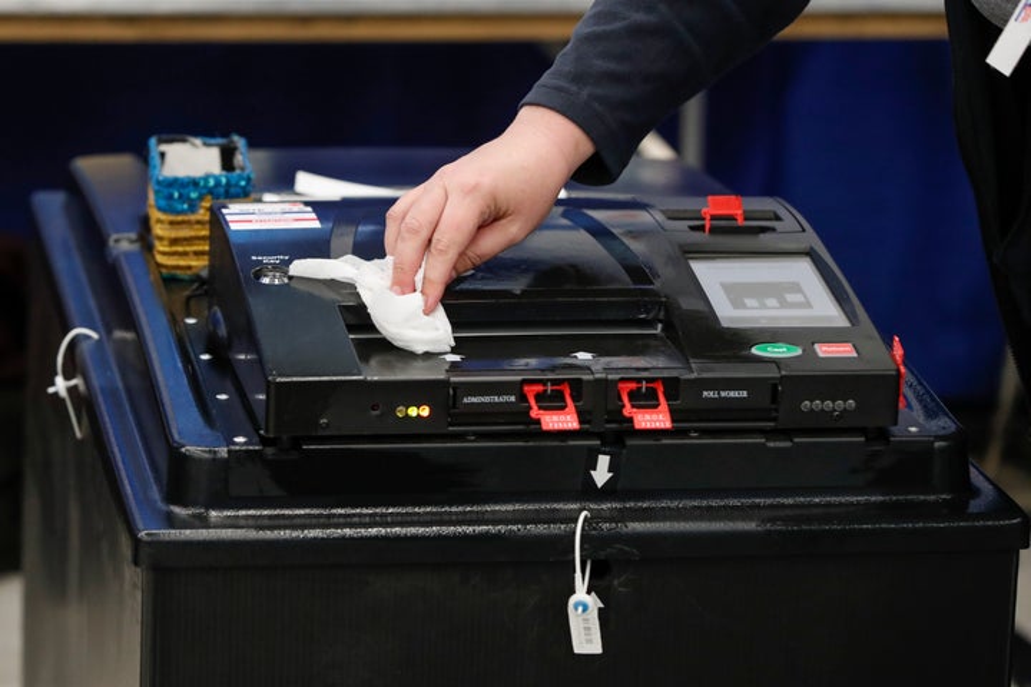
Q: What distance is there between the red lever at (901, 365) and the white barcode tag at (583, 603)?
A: 0.30 m
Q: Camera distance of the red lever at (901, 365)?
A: 2.08 m
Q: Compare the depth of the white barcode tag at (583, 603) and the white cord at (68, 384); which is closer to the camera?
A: The white barcode tag
